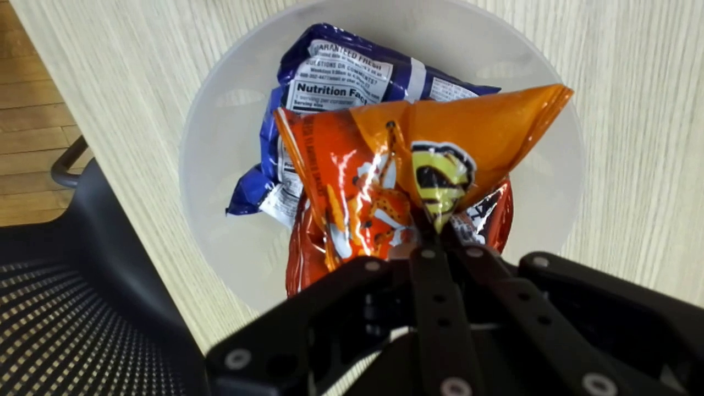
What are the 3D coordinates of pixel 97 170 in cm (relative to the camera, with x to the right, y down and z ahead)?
(-39.4, -3.5, 61.3)

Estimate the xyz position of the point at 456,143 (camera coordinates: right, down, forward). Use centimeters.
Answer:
(3.5, -1.7, 14.0)

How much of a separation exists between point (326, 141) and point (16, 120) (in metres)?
1.24

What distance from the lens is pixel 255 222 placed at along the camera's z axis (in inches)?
10.18

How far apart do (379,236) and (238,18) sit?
17.0 centimetres

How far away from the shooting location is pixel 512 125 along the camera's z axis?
0.14 m

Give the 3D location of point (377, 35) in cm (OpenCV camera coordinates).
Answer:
(1.2, -8.9, 22.6)

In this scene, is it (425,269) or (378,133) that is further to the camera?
(378,133)

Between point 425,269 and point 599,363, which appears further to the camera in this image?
point 425,269

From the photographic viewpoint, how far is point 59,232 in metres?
0.58

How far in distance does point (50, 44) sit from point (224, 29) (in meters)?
0.11

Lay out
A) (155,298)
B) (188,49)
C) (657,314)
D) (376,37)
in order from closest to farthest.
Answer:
(657,314) < (376,37) < (188,49) < (155,298)

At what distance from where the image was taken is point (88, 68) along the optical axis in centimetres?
25.8

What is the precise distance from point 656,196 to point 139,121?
0.38 metres

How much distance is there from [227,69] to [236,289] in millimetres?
130

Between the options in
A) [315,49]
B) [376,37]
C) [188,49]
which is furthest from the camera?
[188,49]

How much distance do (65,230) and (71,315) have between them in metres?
0.12

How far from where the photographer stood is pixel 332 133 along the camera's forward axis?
0.513 feet

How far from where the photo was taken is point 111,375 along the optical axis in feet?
1.91

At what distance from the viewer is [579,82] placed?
259 mm

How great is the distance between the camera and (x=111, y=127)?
0.28 m

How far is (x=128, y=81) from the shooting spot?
0.858 ft

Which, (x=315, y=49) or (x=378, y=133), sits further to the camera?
(x=315, y=49)
